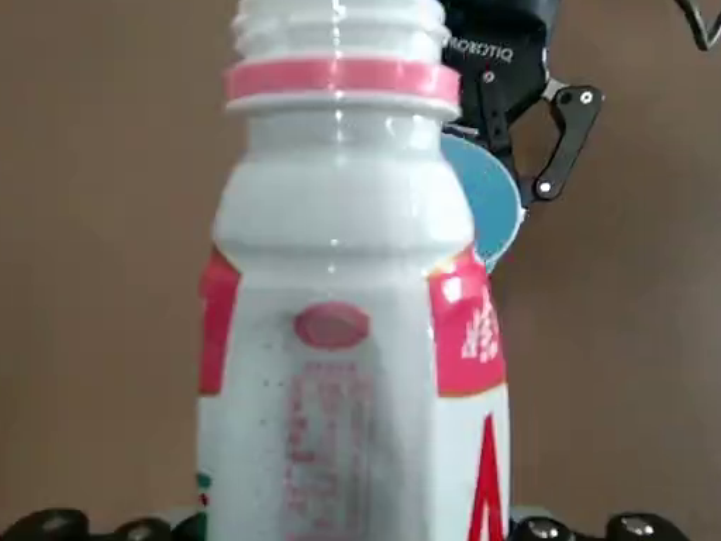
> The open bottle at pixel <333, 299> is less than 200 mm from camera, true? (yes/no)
yes
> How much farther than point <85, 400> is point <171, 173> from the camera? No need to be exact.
74 mm
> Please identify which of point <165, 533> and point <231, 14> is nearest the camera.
point <165, 533>
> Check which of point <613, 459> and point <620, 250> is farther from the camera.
point <620, 250>
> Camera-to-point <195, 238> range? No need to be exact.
319 mm
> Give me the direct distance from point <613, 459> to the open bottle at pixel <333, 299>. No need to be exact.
234 mm
